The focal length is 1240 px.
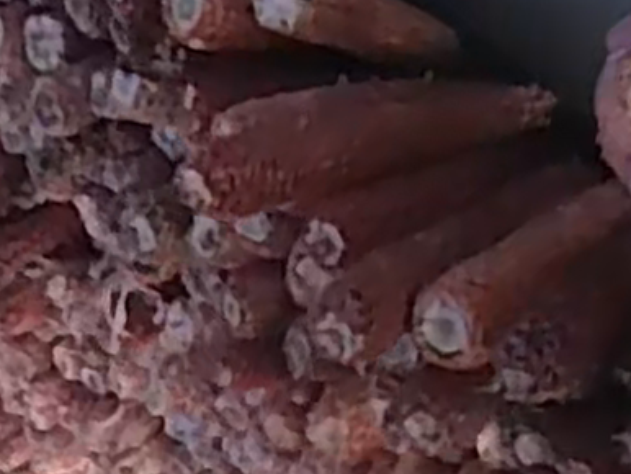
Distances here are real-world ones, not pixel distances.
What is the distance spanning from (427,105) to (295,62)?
0.069 m

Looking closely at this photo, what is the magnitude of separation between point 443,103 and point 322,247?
0.292 ft

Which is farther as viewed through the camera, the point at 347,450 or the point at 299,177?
the point at 347,450

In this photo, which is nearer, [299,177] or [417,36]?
[299,177]

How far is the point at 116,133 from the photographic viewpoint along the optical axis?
2.226ft

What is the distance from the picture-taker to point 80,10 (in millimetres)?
647

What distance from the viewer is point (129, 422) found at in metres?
0.951

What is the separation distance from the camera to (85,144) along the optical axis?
670 millimetres

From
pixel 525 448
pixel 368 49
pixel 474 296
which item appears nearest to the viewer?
pixel 474 296

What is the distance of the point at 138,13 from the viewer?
1.638ft

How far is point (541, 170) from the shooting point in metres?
0.499

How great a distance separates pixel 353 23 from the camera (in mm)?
491

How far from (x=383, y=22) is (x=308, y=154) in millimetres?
110

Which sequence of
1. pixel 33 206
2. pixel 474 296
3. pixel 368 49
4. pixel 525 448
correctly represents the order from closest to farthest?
pixel 474 296, pixel 525 448, pixel 368 49, pixel 33 206

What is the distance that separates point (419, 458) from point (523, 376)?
0.472 ft

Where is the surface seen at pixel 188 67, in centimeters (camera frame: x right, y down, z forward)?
(-5.1, -6.8, 50.4)

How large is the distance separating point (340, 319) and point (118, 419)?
590mm

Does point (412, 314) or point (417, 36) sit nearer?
point (412, 314)

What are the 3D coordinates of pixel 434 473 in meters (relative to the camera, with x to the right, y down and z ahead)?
(0.049, 0.097, 0.506)

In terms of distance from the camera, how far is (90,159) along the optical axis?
685 millimetres

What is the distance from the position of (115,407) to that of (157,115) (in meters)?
0.472

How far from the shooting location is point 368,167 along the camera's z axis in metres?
0.445

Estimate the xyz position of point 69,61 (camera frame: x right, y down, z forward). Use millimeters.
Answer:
(-128, -91, 649)
